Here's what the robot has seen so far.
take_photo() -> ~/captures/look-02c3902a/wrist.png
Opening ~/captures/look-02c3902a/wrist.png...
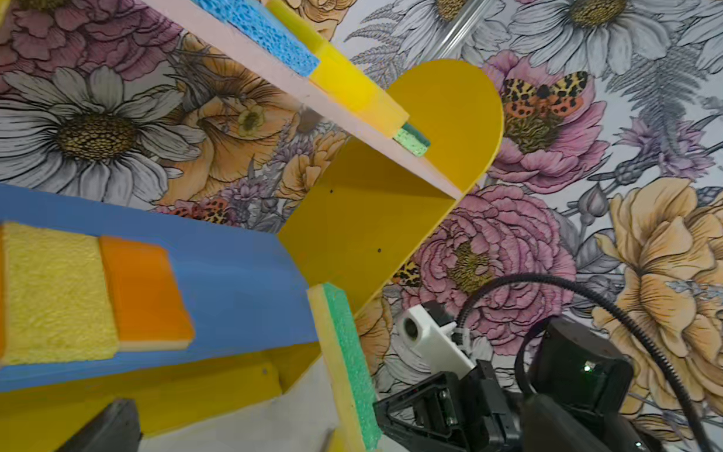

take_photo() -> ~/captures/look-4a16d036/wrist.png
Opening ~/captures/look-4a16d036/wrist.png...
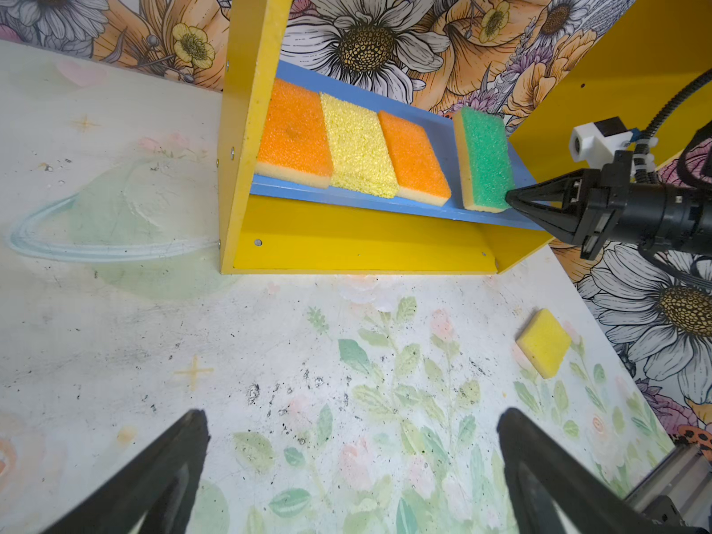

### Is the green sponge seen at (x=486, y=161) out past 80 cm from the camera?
no

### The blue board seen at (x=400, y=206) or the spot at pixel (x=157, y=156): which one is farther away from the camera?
the spot at pixel (x=157, y=156)

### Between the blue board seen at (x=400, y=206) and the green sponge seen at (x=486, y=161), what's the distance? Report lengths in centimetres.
12.6 cm

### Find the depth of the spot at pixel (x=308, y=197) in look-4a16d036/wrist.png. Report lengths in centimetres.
27.7 cm

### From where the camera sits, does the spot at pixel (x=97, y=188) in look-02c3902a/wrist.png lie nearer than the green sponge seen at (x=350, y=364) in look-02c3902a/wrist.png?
no

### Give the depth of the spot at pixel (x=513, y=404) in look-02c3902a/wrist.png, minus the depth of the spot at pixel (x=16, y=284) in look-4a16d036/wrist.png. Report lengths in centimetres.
10.8 cm

